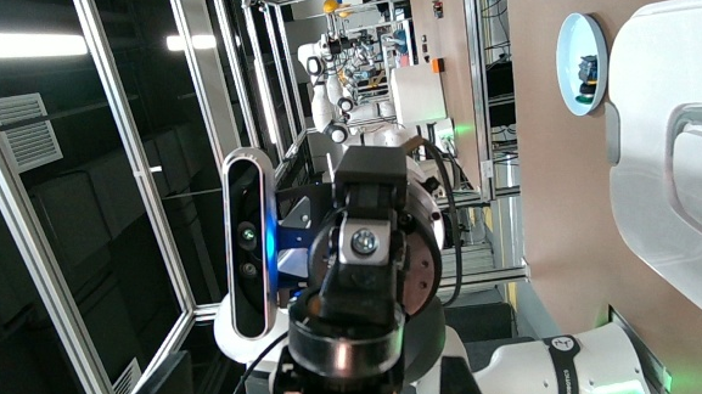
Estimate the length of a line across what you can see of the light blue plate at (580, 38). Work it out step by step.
Real size ≈ 17.6 cm
Edges: (582, 15), (582, 114)
Size in the image = 114 − 15 = 99 px
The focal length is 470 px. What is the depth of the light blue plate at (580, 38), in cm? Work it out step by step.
Distance from the camera = focal length × real size / size in the image = 470 × 17.6 / 99 = 83.6 cm
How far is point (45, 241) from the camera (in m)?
1.036
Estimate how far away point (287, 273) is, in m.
0.295
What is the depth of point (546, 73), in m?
1.079
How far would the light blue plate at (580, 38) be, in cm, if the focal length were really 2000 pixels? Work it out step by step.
Distance from the camera = focal length × real size / size in the image = 2000 × 17.6 / 99 = 355.6 cm
